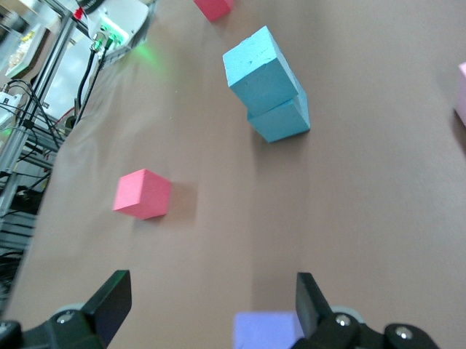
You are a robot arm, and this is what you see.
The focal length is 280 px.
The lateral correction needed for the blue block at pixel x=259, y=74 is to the right.
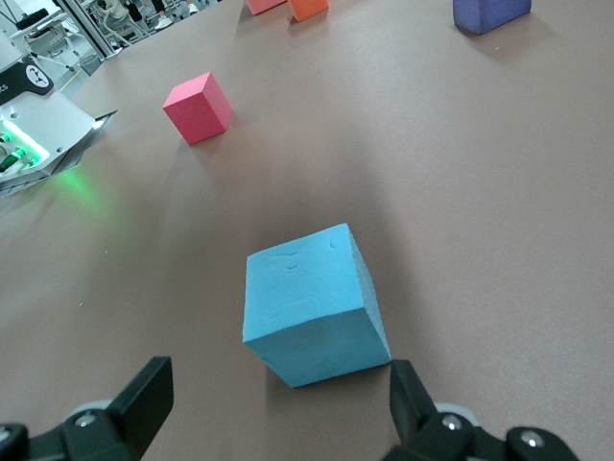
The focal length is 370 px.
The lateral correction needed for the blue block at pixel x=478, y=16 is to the right.
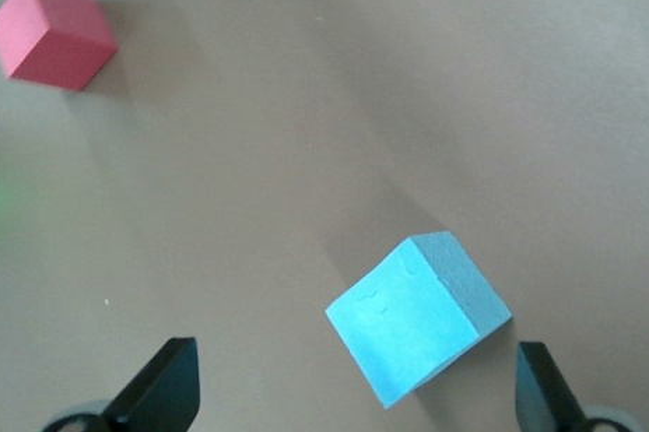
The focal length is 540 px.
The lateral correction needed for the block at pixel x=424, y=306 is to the right.
